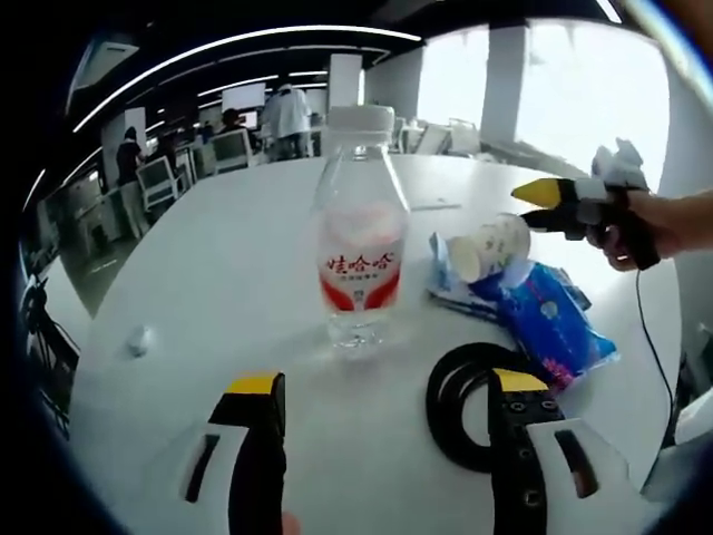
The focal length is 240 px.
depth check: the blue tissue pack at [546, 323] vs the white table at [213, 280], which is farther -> The white table is more distant.
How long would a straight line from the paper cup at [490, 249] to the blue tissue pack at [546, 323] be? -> Estimated: 3.8 inches.
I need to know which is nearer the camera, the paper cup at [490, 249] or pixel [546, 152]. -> The paper cup at [490, 249] is the nearer one.
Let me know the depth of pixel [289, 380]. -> The camera is 6.6 inches from pixel [289, 380].
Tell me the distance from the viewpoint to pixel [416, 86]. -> It's 135.9 inches away.
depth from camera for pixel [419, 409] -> Looks like 6.0 inches.
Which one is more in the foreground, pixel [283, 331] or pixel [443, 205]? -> Pixel [283, 331] sits closer.
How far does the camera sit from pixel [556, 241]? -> Approximately 15.4 inches.
